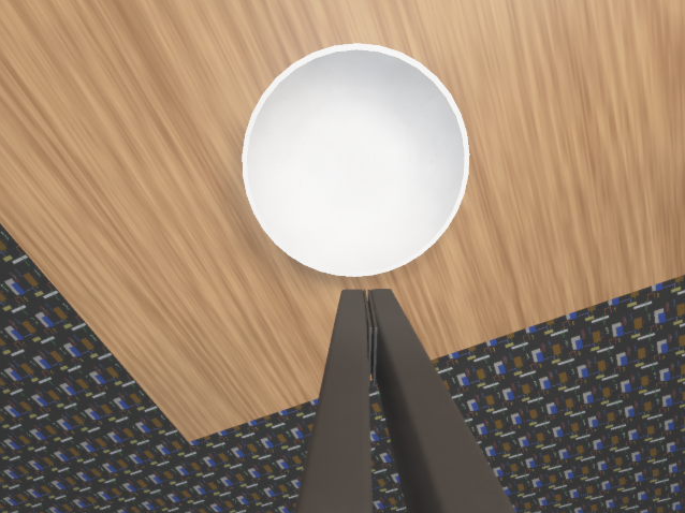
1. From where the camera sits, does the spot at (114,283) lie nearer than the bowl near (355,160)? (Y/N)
N
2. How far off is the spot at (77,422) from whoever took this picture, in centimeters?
around 162.5 centimeters
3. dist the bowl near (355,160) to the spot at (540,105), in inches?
around 5.3 inches
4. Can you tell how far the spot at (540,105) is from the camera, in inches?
around 9.2 inches
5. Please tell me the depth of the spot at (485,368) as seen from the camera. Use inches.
around 59.0 inches
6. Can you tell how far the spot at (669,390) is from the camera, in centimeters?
around 154.6 centimeters
